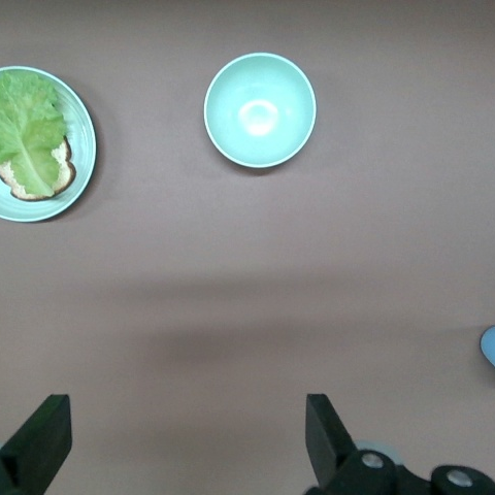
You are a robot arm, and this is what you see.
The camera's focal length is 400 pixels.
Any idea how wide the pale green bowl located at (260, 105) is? 13.6 cm wide.
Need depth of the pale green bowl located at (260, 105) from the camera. It's about 52.0 cm away.
